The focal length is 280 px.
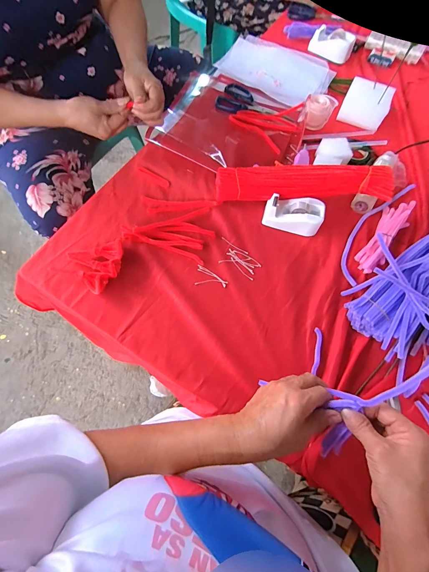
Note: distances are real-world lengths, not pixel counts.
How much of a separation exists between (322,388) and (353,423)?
4.5 centimetres

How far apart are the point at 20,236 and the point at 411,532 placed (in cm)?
140.6

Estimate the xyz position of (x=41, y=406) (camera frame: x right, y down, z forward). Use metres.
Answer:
(-0.560, 0.389, 0.923)

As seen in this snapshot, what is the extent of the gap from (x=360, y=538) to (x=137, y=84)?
775 mm

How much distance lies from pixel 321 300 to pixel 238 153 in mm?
352

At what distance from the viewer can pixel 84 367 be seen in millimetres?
965

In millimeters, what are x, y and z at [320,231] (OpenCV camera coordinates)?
(198, -103, 534)

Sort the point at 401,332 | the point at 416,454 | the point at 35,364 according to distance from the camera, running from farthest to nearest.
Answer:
1. the point at 35,364
2. the point at 401,332
3. the point at 416,454

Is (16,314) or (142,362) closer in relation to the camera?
(142,362)

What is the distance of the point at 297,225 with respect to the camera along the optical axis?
0.51 meters

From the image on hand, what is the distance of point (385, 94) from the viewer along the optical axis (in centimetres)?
60.9

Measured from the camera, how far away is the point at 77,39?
0.57m

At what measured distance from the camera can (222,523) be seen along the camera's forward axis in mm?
209

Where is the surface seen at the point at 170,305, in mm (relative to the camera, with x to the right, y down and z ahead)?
(-75, 33, 479)

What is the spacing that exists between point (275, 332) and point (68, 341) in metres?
0.83

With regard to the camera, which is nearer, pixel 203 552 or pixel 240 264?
pixel 203 552

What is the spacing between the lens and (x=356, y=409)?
0.31 metres

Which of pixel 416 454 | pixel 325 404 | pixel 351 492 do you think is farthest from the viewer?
pixel 351 492

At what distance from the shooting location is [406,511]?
0.25 m

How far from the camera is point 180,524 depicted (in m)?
0.20

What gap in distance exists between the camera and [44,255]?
51.3 centimetres

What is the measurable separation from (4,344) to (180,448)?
1017mm

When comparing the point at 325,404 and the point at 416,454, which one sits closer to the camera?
the point at 416,454
